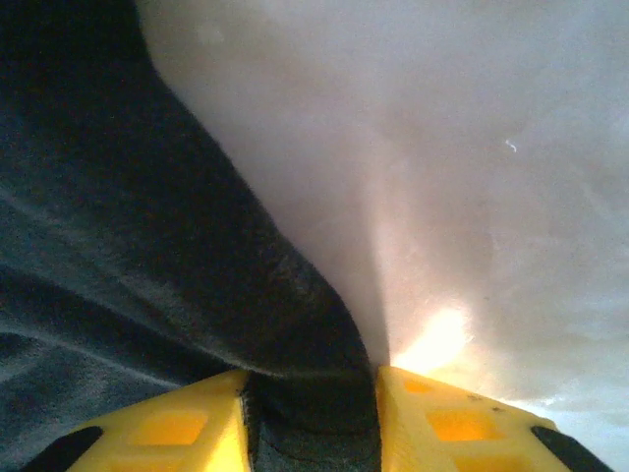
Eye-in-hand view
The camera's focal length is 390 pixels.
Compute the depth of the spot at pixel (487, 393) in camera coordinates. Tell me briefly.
That's 9.0 cm.
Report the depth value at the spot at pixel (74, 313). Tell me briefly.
Looks like 7.7 cm.
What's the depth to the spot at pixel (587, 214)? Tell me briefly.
It's about 6.3 cm away.
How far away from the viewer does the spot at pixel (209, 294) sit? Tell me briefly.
Depth: 6.9 cm.
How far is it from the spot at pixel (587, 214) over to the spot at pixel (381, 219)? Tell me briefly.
~3.4 cm
